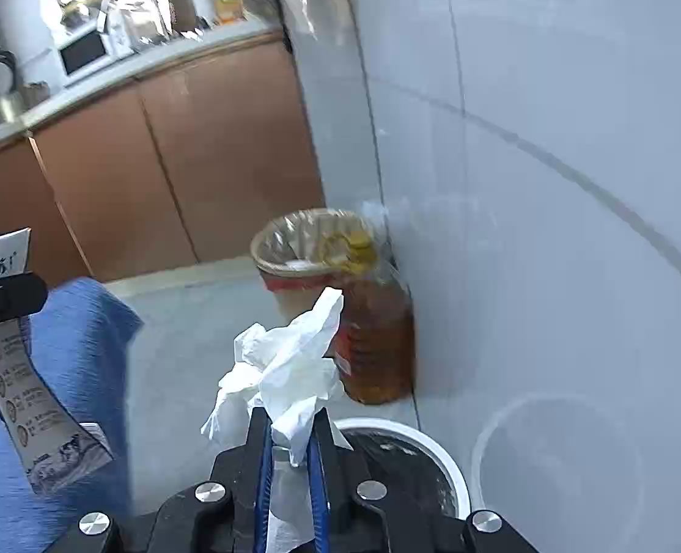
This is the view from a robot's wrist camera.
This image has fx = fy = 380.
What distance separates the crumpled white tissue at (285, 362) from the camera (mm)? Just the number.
134
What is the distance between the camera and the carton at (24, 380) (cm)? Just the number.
12.1
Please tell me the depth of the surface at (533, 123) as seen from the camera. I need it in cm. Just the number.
16.8
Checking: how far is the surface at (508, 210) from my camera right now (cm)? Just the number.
22.5
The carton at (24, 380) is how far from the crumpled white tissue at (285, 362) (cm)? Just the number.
12.4
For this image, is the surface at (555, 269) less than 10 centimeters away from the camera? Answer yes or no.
No
